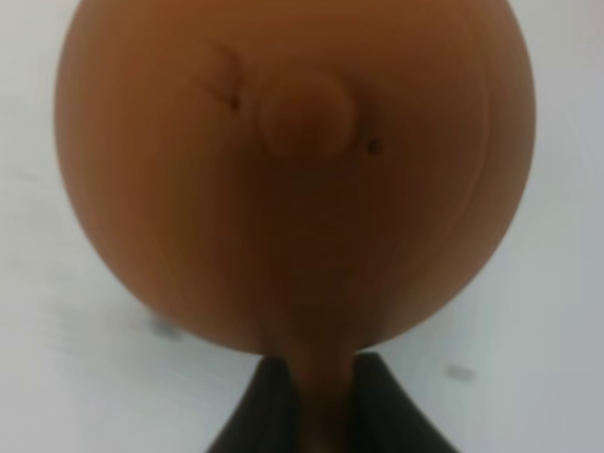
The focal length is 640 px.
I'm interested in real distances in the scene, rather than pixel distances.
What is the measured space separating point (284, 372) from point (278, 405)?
0.011 meters

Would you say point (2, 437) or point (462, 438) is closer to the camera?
point (2, 437)

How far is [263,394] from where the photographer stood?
3.94 inches

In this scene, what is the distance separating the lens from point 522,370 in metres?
0.391

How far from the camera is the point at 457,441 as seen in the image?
1.205 ft

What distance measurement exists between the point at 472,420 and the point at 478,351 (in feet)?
0.131

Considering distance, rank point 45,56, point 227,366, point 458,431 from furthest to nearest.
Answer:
point 458,431
point 227,366
point 45,56

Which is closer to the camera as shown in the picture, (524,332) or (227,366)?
(227,366)

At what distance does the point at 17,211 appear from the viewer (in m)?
0.236

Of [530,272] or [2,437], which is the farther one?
[530,272]

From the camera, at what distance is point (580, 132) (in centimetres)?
39.6

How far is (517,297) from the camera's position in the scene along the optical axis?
384 millimetres

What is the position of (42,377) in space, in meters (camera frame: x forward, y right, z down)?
(0.248, -0.100, 0.058)

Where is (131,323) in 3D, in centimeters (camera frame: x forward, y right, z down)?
(26.3, -7.0, 4.0)

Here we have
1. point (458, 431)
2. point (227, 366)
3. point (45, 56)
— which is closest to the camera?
point (45, 56)

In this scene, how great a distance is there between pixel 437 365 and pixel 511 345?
5.9cm

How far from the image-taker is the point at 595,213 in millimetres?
414

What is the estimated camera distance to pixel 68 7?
0.236m

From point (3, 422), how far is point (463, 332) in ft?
0.776

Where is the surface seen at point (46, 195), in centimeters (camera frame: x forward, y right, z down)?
(24.1, -9.6, -1.2)

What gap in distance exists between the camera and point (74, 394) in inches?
10.03

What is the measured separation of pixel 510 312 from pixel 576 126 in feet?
0.390

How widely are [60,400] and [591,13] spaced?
0.351 meters
